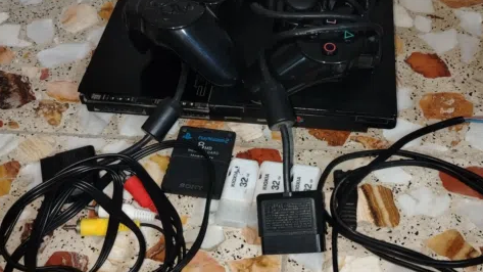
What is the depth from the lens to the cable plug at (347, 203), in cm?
39.9
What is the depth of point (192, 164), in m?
0.42
